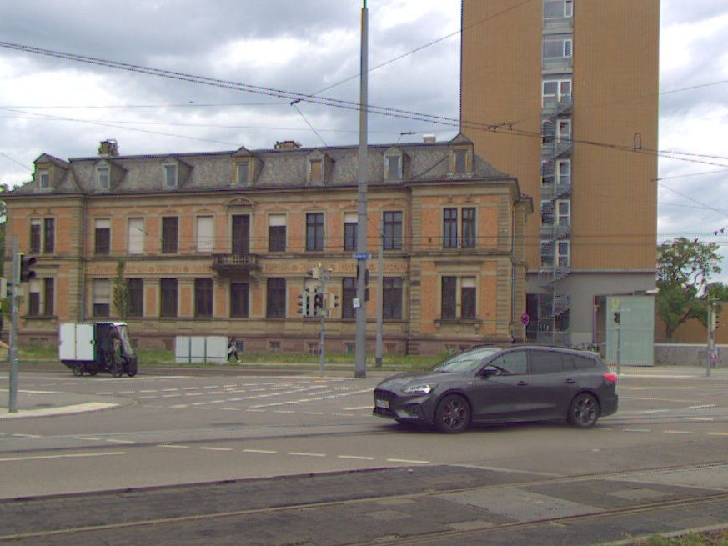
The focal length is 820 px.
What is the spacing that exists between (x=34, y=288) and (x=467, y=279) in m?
32.7

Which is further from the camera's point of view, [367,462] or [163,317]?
[163,317]

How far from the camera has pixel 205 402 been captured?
1772 centimetres

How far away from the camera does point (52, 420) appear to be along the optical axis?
541 inches

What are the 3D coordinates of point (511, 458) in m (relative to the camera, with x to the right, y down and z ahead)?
(1.78, 2.15, 9.86)

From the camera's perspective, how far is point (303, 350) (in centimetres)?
5023

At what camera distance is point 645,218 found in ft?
249

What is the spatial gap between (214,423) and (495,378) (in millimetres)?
4843

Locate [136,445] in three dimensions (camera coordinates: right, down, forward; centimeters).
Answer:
(-303, 219, 1068)

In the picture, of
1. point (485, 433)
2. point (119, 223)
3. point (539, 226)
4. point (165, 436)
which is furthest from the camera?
point (539, 226)

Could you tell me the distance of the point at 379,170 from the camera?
2121 inches

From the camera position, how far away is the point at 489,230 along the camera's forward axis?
51098 mm

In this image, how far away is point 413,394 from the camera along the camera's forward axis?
14.1 metres

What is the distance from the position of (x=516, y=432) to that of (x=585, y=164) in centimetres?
6815

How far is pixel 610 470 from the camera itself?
9195mm

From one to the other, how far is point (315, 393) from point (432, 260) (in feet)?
105

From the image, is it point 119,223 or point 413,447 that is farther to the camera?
point 119,223

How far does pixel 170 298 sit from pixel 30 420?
43.8m

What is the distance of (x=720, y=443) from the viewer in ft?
37.7

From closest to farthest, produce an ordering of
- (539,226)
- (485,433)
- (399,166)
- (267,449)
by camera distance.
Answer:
(267,449) < (485,433) < (399,166) < (539,226)

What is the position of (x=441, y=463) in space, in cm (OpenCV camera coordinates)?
(88, 209, 931)

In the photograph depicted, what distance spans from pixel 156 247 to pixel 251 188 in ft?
26.0
